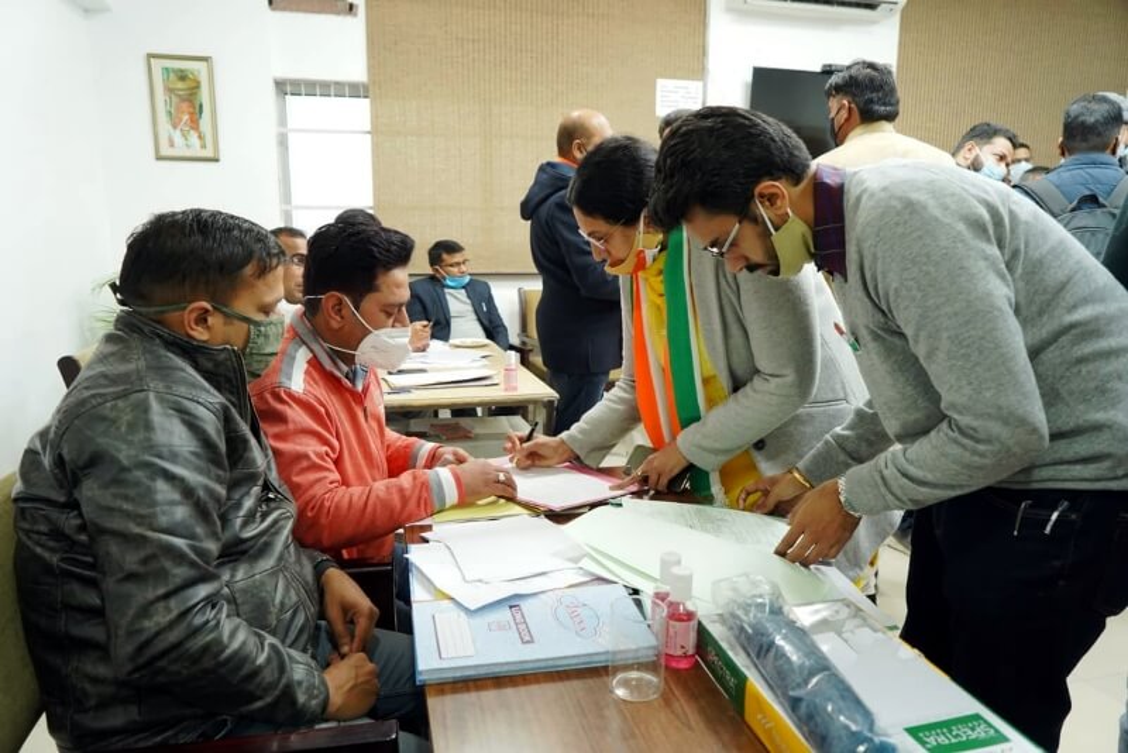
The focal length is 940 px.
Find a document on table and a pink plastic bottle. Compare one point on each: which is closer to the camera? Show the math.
Document on table: at (694, 550), depth ≈ 132.6 cm
Pink plastic bottle: at (680, 621), depth ≈ 110.2 cm
Depths: 110.2 < 132.6
Answer: pink plastic bottle
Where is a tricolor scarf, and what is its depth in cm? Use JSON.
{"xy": [678, 363], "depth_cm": 158.9}
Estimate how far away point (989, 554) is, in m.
1.227
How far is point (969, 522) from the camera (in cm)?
125.4
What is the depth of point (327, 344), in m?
1.658
